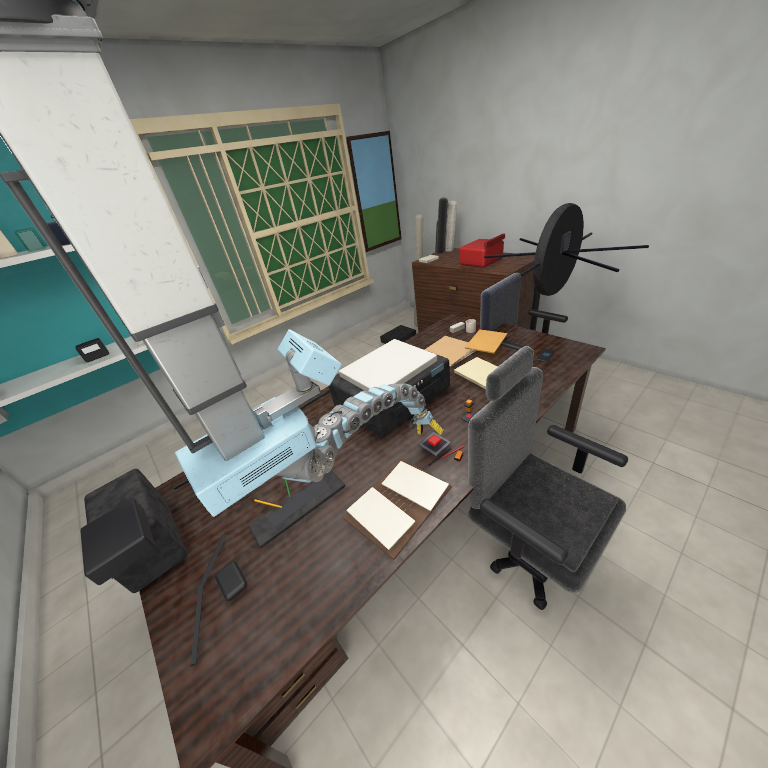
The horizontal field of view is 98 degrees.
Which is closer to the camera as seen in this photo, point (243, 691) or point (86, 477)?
point (243, 691)

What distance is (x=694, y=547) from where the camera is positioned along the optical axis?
1865 millimetres

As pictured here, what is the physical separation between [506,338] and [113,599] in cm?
321.8

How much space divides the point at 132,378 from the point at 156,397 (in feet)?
9.687

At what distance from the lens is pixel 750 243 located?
2.312 metres

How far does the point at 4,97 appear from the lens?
41.0 cm

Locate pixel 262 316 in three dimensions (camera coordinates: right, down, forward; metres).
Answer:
(-1.388, -0.771, 3.769)

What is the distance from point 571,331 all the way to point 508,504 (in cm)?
267.4

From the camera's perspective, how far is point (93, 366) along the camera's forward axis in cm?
247.4

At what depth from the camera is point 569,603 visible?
5.696 feet

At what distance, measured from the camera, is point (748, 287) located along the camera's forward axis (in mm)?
2421

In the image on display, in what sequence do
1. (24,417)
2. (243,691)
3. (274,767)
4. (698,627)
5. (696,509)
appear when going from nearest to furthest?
(243,691), (274,767), (698,627), (696,509), (24,417)

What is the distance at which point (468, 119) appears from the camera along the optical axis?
3.287m

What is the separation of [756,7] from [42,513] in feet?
19.816

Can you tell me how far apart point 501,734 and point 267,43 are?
501.4 cm

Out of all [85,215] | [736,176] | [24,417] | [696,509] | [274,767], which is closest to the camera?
[85,215]

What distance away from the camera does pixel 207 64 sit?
272.5 cm

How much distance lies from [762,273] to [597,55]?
1974 millimetres

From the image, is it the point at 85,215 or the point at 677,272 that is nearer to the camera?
the point at 85,215

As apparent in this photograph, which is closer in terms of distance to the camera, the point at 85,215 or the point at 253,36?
the point at 85,215

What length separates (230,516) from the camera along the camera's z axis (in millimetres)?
1580

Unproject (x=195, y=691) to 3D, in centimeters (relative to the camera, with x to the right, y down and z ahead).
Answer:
(-60.1, 98.1, 105.3)

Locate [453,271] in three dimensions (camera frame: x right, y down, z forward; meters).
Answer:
(0.700, -1.133, 3.324)
